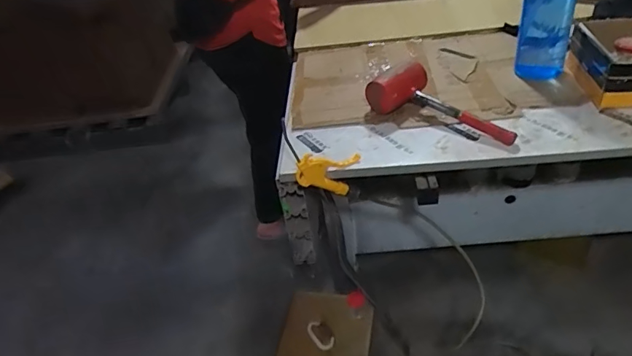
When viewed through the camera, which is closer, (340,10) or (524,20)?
(524,20)

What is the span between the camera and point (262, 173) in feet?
6.757

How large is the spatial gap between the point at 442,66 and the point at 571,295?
1.058 metres

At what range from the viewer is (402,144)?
3.076ft

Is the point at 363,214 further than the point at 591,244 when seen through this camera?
No

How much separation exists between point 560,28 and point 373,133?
1.511 feet

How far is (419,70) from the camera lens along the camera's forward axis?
0.987 metres

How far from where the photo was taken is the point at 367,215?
1389 mm

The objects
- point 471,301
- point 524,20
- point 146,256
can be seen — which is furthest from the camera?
point 146,256

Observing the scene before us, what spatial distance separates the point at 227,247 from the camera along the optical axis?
2.221m

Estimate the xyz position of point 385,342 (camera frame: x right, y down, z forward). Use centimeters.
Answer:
(24.8, 58.7, 169.5)

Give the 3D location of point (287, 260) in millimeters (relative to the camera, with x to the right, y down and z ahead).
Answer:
(-123, 359, 2067)

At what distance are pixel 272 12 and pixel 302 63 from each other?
13.28 inches

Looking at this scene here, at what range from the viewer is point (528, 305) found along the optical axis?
170.5 centimetres

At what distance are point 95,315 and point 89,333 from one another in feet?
0.294

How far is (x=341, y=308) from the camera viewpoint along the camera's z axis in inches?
53.77

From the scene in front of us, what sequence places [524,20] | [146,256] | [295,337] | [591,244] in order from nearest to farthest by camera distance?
[524,20]
[295,337]
[591,244]
[146,256]

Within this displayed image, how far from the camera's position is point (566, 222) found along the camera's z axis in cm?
140.5

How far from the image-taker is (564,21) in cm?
98.9

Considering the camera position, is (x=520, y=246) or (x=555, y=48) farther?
(x=520, y=246)

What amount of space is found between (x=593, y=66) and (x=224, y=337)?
1547 millimetres

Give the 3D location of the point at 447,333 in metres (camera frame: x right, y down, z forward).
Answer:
(0.452, 0.536, 1.627)

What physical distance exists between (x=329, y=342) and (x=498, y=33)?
3.135ft
